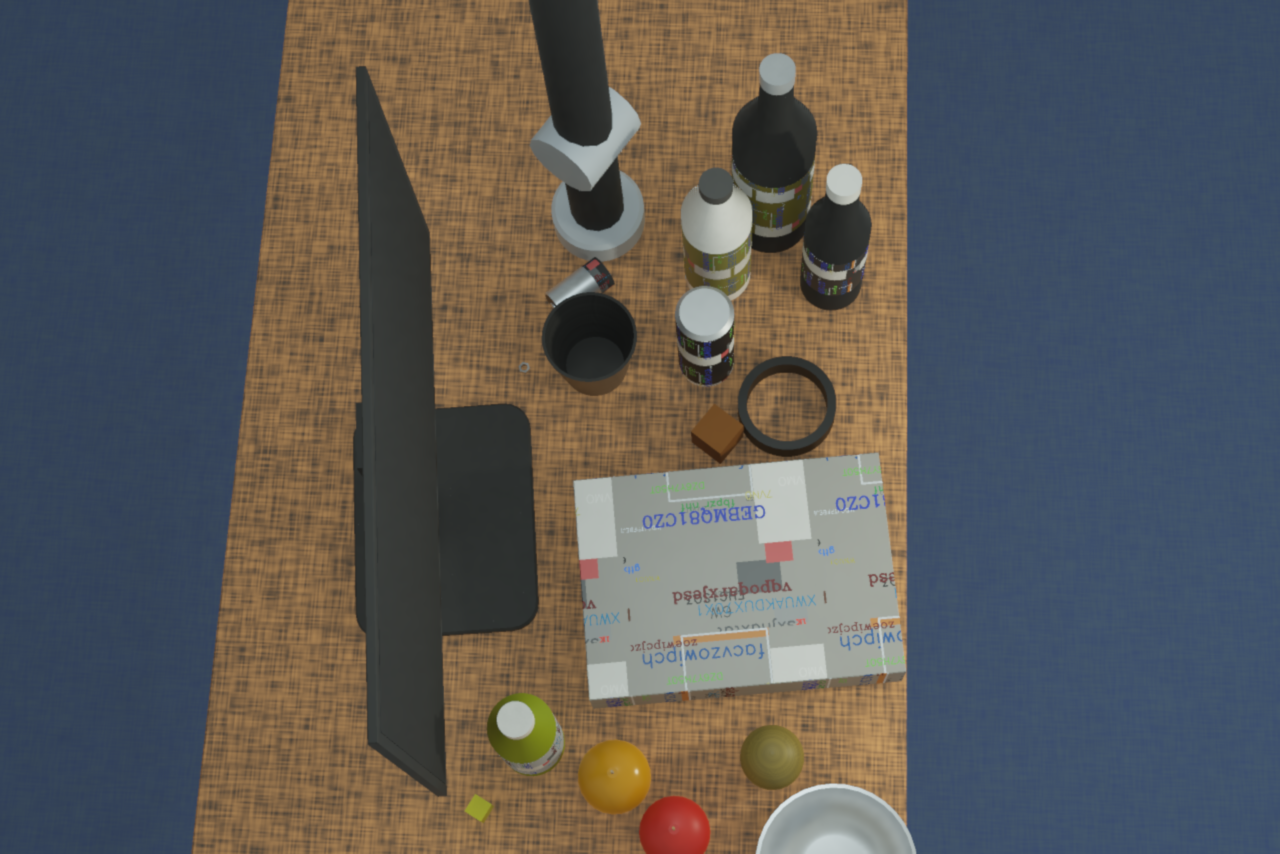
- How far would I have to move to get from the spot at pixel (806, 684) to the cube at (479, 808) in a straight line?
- 0.31 metres
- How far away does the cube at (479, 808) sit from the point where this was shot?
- 1.65 metres
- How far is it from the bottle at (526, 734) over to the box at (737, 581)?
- 0.25 metres
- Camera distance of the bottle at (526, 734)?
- 1.55 metres
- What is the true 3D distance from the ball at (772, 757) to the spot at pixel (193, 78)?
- 1.54 metres
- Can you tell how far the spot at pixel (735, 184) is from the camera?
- 1.72 metres
